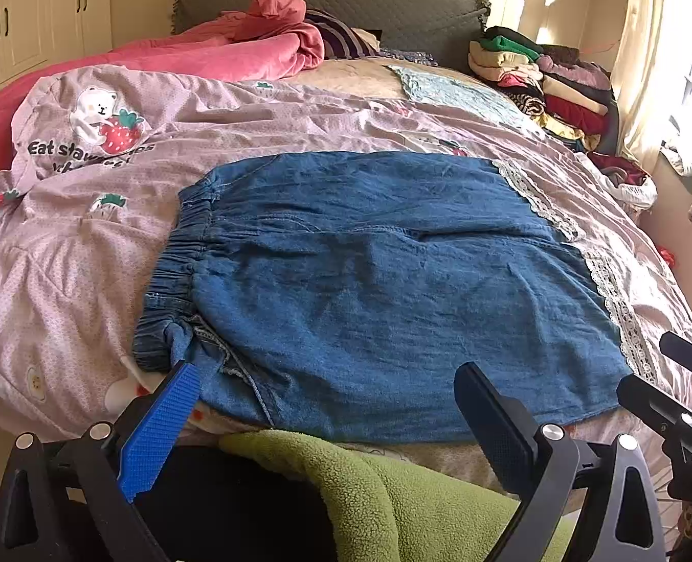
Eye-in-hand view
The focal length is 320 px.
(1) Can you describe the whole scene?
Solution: A blue denim garment is spread flat on a bed covered with a pale pink sheet that has bear and strawberry prints. Behind it are a rumpled pinkish-red blanket and a stack of folded clothes beside a bright, curtained window. Black gripper parts, one with a bright blue pad, and a fuzzy green fabric appear in the foreground.
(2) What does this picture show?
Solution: A blue denim garment with an elastic waistband and lace trim lies spread out on a bed, with black gripper jaws in the foreground.
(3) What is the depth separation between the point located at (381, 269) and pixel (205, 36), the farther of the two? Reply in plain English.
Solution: Roughly 0.756 m farther from the camera.
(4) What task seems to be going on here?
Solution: A denim garment seems to be laid flat for folding.
